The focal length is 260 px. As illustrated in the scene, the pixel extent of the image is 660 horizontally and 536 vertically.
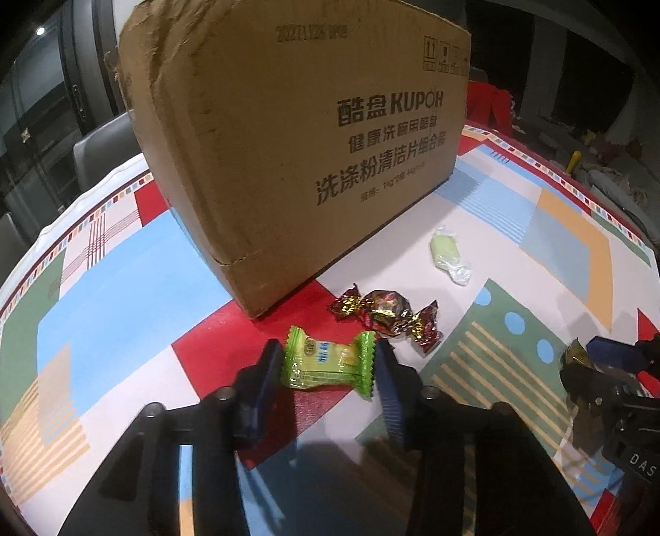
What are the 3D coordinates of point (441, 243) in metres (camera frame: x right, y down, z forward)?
(0.074, -0.017, 0.158)

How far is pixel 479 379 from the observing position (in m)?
0.11

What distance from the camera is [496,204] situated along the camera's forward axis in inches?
8.22

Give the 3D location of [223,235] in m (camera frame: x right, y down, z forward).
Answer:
(-0.040, -0.012, 0.089)

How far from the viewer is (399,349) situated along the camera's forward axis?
0.408 ft

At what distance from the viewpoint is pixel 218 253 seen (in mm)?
93

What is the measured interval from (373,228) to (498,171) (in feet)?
0.75

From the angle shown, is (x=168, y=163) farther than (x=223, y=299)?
No

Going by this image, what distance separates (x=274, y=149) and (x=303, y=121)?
16 mm

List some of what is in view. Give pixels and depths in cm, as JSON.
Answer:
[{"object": "brown cardboard box", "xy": [297, 135], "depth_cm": 8.6}, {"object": "crinkly green candy", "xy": [327, 364], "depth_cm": 10.3}]

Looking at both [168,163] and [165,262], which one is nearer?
[168,163]

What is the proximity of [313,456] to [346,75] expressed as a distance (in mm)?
163

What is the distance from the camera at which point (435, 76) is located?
117mm

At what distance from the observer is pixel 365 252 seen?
0.17 m

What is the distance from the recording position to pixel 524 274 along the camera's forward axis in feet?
0.50

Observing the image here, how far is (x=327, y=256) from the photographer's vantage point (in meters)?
0.15

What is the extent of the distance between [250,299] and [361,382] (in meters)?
0.07

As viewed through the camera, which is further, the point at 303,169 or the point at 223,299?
the point at 223,299
